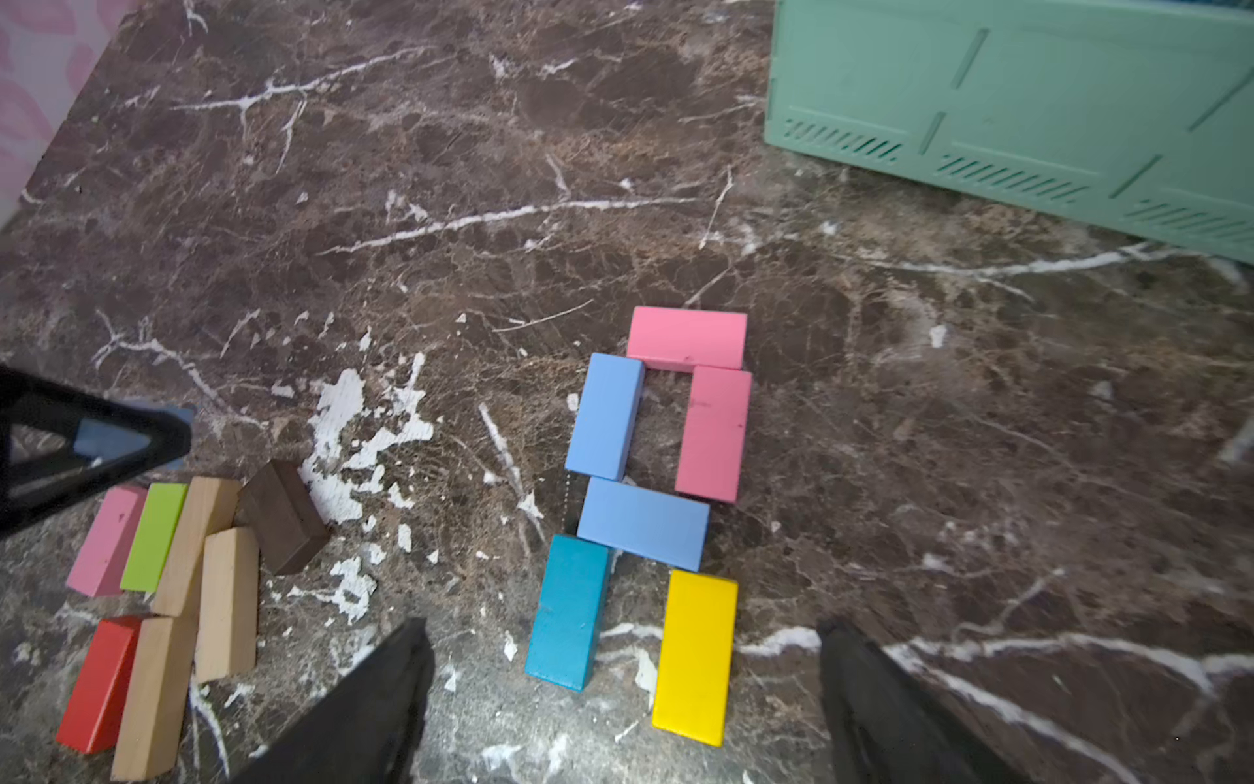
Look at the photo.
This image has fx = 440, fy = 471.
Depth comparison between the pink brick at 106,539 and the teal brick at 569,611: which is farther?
pink brick

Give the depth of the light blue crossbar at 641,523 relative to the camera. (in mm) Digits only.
212

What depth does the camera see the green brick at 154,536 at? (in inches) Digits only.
11

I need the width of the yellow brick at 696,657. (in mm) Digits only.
31

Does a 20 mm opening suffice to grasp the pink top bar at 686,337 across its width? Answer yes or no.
no

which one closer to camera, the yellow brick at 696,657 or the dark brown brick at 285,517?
yellow brick

